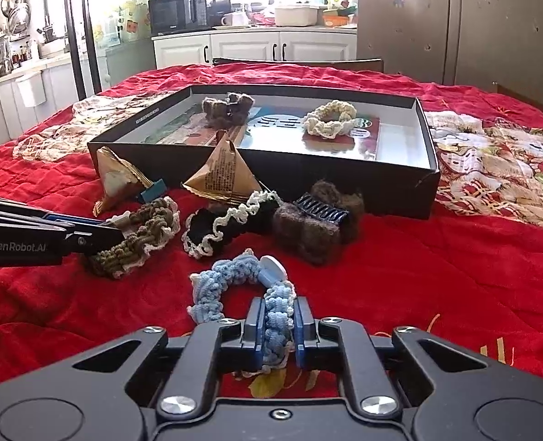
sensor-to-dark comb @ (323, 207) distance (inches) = 8.4
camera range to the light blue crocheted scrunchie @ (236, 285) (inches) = 6.9
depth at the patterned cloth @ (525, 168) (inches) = 12.0
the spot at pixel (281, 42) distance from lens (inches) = 68.2
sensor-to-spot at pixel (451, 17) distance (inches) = 42.4
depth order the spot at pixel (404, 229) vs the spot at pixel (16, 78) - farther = spot at pixel (16, 78)
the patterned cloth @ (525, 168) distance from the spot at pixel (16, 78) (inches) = 141.6
